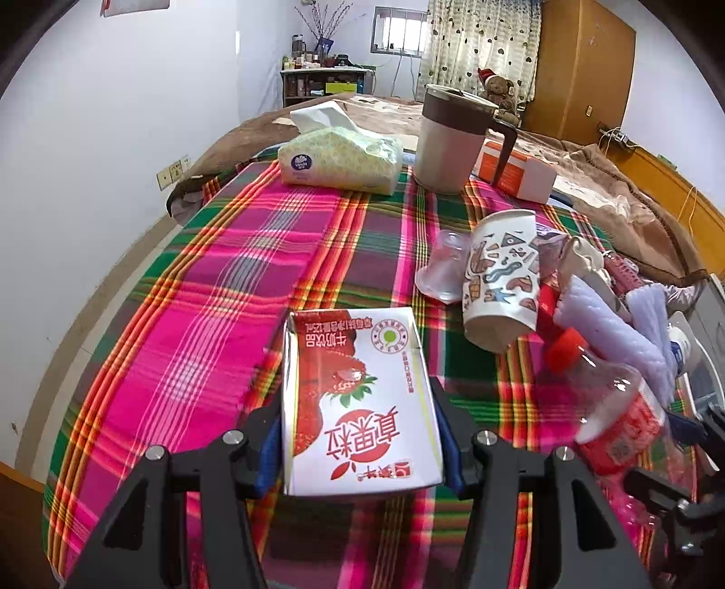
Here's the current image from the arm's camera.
Which is the far one, pixel (389,266) or the milk carton near (358,403)? Answer in a sentence.
Pixel (389,266) is the farther one.
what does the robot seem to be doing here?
picking up or moving a drink carton
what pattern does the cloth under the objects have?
a colorful plaid
Please tell me the depth of pixel (352,459) as seen from the camera. (Unit: inches) Round it. Answer in a sentence.
I'd say 3 inches.
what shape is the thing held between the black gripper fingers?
it's a rectangular box.
